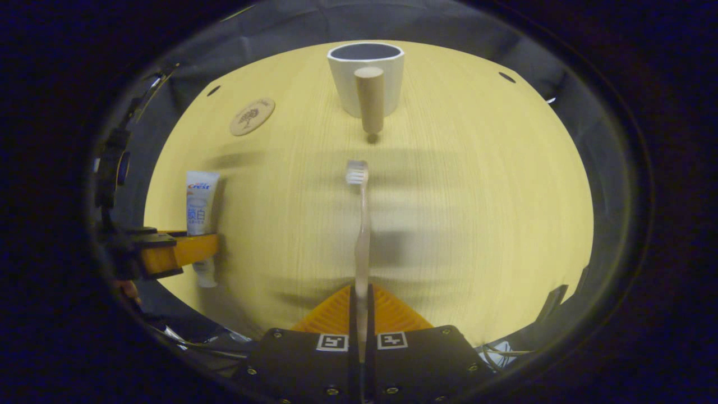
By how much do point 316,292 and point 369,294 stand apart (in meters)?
0.07

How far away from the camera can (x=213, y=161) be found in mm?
220

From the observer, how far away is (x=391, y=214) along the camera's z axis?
0.588ft

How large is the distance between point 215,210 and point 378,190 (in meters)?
0.23

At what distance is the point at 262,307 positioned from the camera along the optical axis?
167 mm

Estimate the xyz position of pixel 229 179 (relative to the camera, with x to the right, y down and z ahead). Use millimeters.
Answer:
(-189, -45, 208)

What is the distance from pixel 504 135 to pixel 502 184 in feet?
0.32

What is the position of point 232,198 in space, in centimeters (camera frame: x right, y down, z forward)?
(-17.4, -1.4, 20.1)

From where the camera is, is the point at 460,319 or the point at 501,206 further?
the point at 501,206

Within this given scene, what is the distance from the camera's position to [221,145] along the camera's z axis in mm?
225

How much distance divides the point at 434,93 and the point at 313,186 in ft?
0.78

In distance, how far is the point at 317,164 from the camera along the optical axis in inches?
7.81

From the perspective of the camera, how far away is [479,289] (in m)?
0.15

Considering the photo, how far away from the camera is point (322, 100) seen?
221 millimetres

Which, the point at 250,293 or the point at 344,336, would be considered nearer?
the point at 344,336

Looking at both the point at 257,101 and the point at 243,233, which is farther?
the point at 257,101

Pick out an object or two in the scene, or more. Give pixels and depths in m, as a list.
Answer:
- toothbrush (362, 241): 0.171 m
- white cup (366, 76): 0.100 m
- round cork coaster (252, 116): 0.228 m

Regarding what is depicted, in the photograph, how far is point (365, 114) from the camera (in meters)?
0.14
